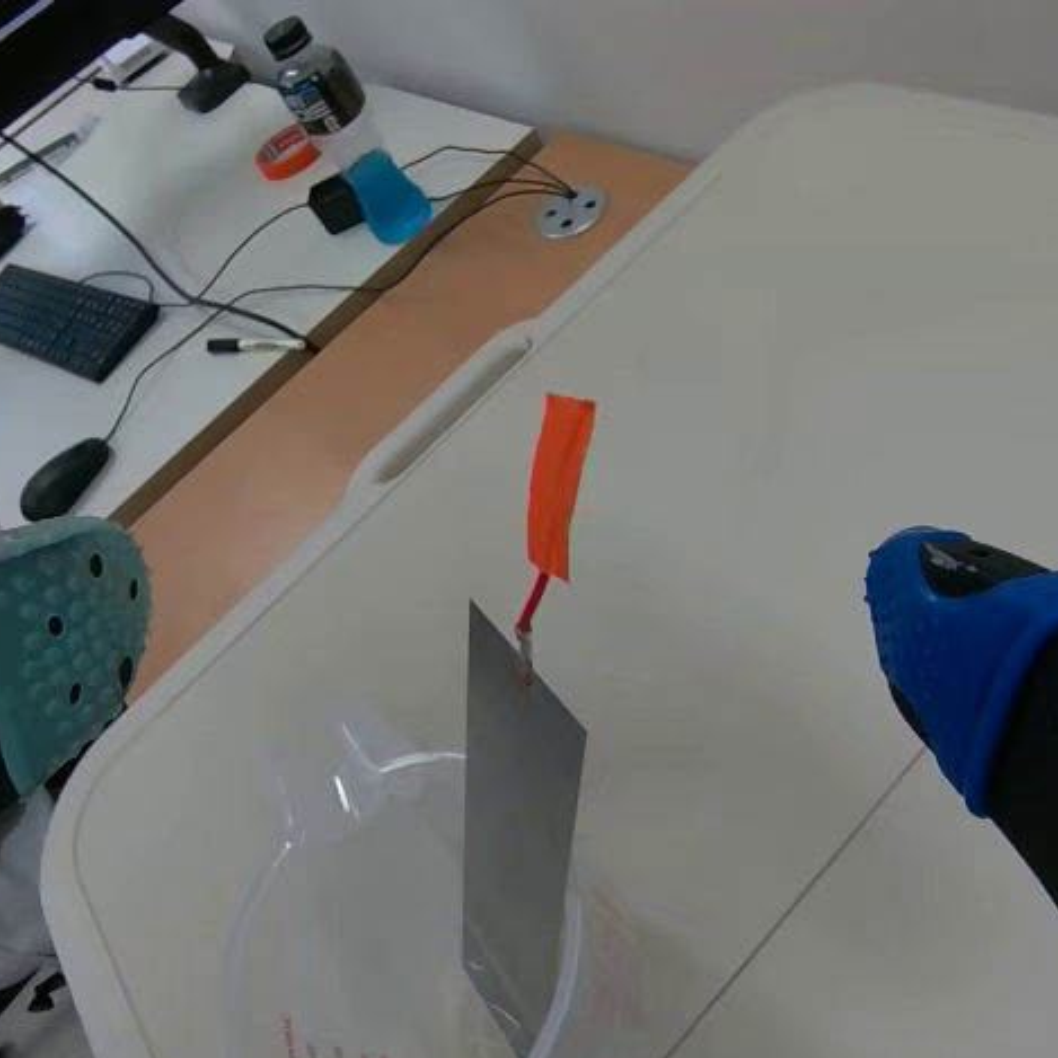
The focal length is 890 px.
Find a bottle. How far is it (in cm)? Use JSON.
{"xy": [319, 89], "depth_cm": 80.1}
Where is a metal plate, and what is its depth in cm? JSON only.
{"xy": [565, 215], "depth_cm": 87.0}
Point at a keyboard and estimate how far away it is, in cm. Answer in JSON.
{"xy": [68, 325], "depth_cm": 107.4}
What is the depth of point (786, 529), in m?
0.332
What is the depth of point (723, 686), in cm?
30.6
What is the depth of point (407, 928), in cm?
29.8
